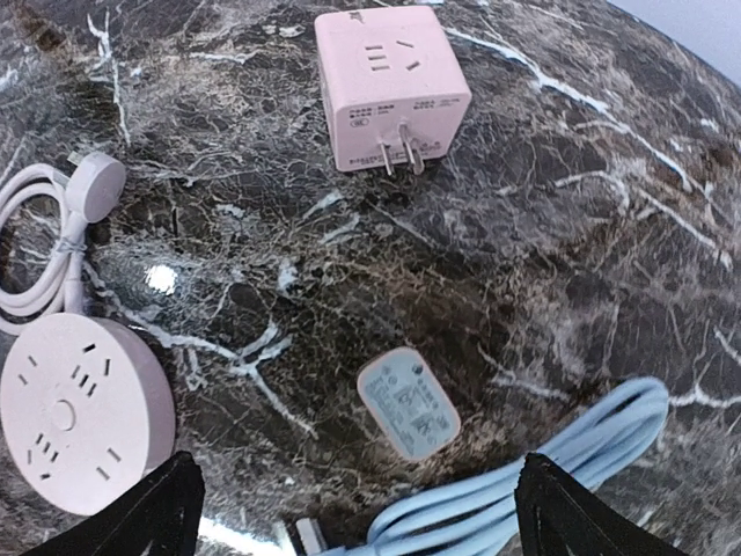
The gripper needs to line up with the plug at (395, 87); what side-to-side move does that take? [cm] Number only. Count left as positive.
-1.4
What is the remaining forward travel for the fingers to reach the plug at (395, 87)? [cm] Number only.
10.5
camera view, up or down, to get the fingers pointed at the plug at (395, 87)
up
